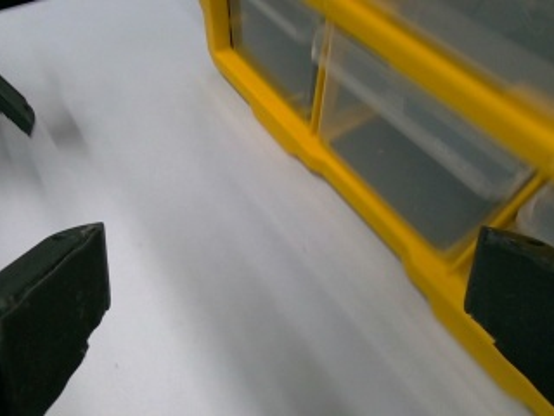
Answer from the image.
<question>Quick one: depth of point (530, 347)?
A) 3.1 in
B) 6.6 in</question>
<answer>A) 3.1 in</answer>
<question>Quick one: depth of point (312, 233)?
A) 4.8 in
B) 9.7 in
C) 19.5 in</question>
<answer>B) 9.7 in</answer>
<question>Quick one: depth of point (187, 205)?
A) 5.7 in
B) 10.1 in
C) 17.9 in
D) 3.2 in</question>
<answer>B) 10.1 in</answer>
<question>Quick one: depth of point (168, 61)?
A) 13.6 in
B) 9.7 in
C) 6.8 in
D) 4.9 in</question>
<answer>A) 13.6 in</answer>
<question>Quick one: depth of point (18, 172)?
A) 10.5 in
B) 16.0 in</question>
<answer>A) 10.5 in</answer>
